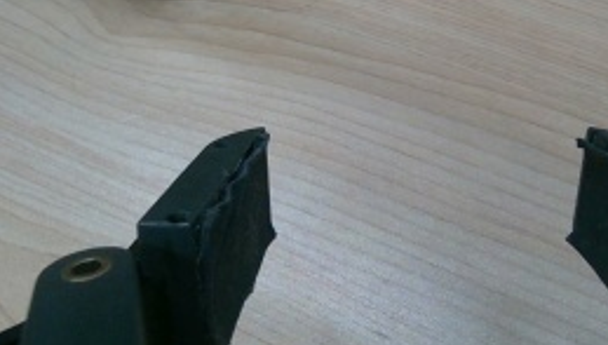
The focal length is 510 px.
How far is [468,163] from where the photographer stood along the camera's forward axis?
163mm

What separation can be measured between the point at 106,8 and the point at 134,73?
4.4 cm

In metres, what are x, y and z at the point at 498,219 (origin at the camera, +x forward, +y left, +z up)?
(0.152, -0.060, -0.015)

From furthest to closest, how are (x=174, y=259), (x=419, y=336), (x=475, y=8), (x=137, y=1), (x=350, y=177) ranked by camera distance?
(x=137, y=1), (x=475, y=8), (x=350, y=177), (x=419, y=336), (x=174, y=259)

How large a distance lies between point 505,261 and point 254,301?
7.4cm

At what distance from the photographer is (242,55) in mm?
203

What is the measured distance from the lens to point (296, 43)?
201mm

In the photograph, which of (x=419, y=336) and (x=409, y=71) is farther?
(x=409, y=71)

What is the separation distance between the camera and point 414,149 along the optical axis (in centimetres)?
16.9

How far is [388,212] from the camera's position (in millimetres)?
160

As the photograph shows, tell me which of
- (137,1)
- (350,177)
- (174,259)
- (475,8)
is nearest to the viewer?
(174,259)

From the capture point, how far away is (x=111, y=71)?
8.25 inches

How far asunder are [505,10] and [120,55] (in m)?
0.156

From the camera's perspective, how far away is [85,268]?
0.240 ft

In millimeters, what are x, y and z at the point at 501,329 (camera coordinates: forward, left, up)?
(137, -54, -43)

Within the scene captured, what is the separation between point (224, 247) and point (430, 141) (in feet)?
0.352

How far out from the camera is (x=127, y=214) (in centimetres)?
17.6

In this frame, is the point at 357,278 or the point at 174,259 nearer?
the point at 174,259

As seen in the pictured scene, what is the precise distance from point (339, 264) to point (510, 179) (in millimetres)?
61

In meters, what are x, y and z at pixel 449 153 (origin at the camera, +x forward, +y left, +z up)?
(0.166, -0.049, 0.006)

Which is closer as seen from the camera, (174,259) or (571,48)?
(174,259)

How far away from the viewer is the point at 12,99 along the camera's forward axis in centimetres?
21.0

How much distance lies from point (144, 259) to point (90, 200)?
120mm
